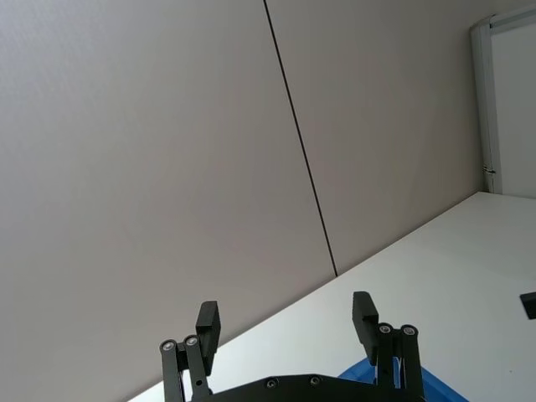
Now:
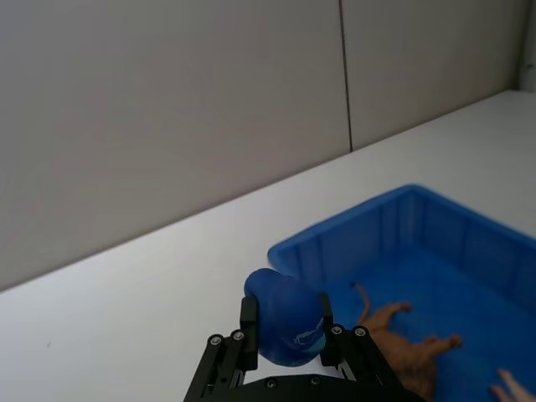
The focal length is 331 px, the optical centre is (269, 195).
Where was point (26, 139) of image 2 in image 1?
[15, 326]
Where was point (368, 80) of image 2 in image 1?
[342, 209]
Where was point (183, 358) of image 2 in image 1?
out of view
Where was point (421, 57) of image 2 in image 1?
[389, 179]
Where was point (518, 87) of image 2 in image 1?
[488, 189]
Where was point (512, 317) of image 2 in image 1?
out of view
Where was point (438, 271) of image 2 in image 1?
out of view
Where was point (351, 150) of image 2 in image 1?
[336, 274]
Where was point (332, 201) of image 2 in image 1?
[319, 345]
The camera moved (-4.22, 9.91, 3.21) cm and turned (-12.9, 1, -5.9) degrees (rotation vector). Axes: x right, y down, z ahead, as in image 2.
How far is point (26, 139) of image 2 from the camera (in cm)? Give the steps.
Match in image 1: (15, 326)
Lens distortion: small
Without the rotation = (15, 326) rotated by (12.9, -1, 5.9) degrees = (11, 221)
Parallax in y = 221 − 139 = 82 px
Pixels from centre = 221 − 195 = 26 px
Depth = (focal length × move down − pixels from centre × move ahead) ÷ parallax = (331 × 9.91 − 26 × 3.21) ÷ 82 = (3280.21 − 83.46) ÷ 82 = 3196.75 ÷ 82 = 39.0 cm
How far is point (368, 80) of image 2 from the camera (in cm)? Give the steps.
Match in image 1: (342, 209)
Lens distortion: small
Without the rotation = (342, 209) rotated by (12.9, -1, 5.9) degrees = (339, 141)
Parallax in y = 141 − 80 = 61 px
Pixels from centre = 141 − 195 = -54 px
Depth = (focal length × move down − pixels from centre × move ahead) ÷ parallax = (331 × 9.91 − (-54) × 3.21) ÷ 61 = (3280.21 − (-173.34)) ÷ 61 = 3453.55 ÷ 61 = 56.6 cm
